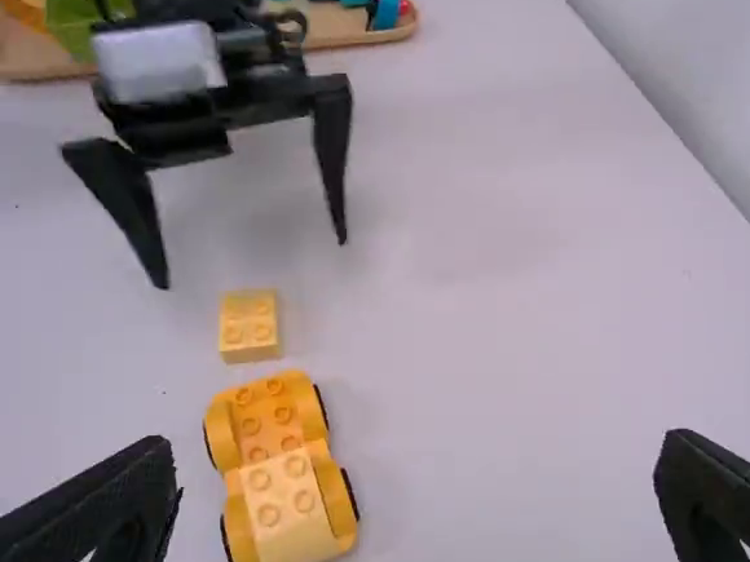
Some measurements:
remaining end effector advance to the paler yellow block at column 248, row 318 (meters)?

0.182 m

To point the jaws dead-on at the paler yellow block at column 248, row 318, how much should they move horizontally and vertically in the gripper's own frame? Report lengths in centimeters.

left 9.8 cm / down 7.7 cm

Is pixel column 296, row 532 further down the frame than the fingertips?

yes

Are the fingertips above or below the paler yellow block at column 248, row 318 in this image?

below

